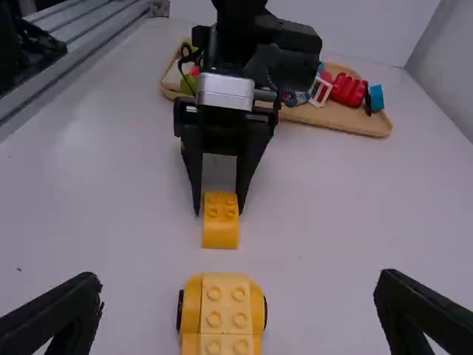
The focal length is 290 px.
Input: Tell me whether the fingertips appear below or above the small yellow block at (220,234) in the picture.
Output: below
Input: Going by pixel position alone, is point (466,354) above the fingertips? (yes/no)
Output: no
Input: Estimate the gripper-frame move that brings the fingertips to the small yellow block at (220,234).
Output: 0.6 in to the left, 3.1 in down, 5.4 in forward
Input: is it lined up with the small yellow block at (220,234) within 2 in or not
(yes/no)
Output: no
